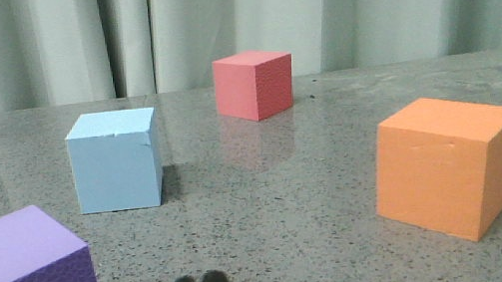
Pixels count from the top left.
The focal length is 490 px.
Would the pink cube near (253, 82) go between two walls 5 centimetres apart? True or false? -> False
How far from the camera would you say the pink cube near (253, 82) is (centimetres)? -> Approx. 50.3 centimetres
